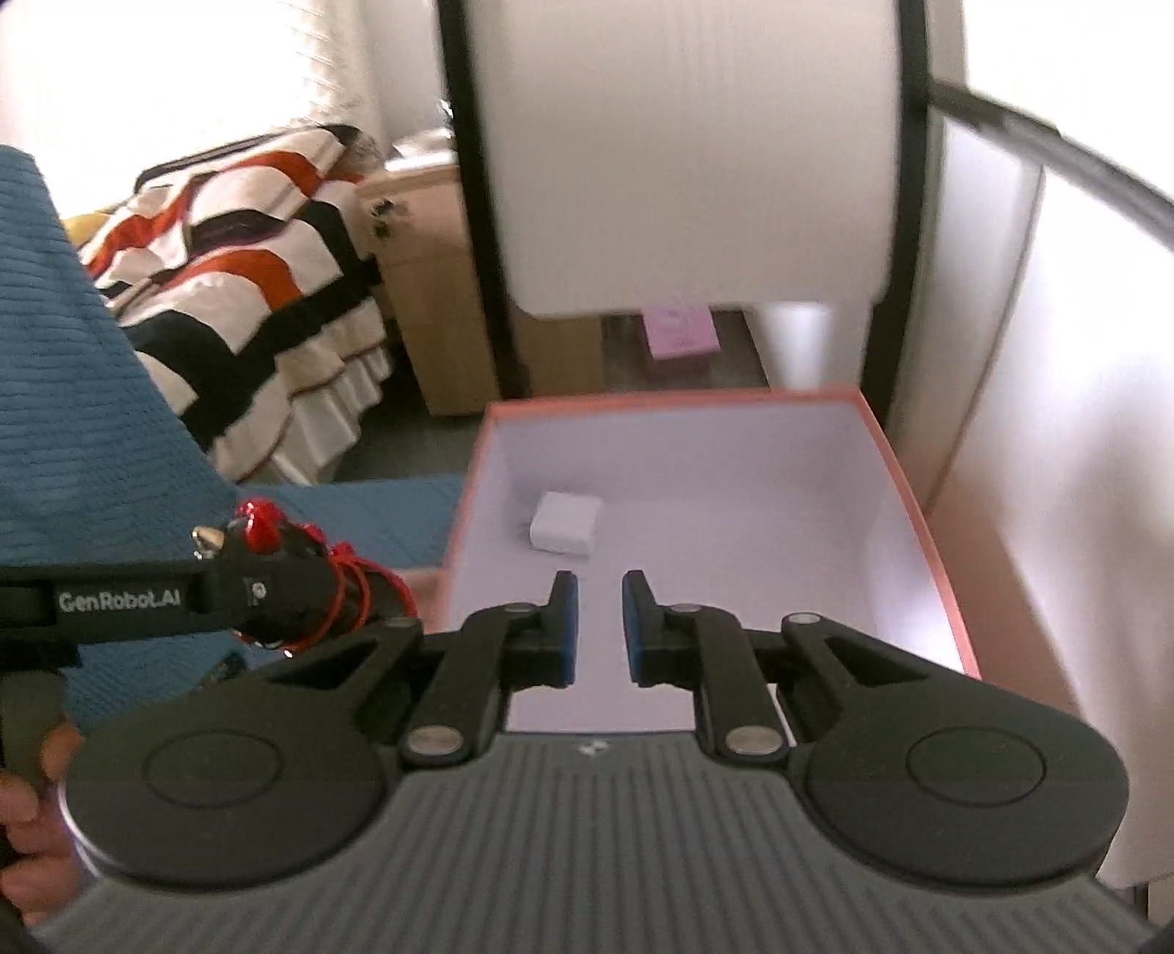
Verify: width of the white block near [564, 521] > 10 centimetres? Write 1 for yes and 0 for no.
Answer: 0
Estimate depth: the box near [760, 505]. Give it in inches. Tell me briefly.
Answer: The box near [760, 505] is at a depth of 18.6 inches.
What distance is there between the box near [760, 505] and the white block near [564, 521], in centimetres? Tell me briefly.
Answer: The box near [760, 505] and the white block near [564, 521] sit about 17.6 centimetres from each other.
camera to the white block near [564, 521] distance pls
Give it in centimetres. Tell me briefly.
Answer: In camera coordinates, the white block near [564, 521] has a depth of 44.9 centimetres.
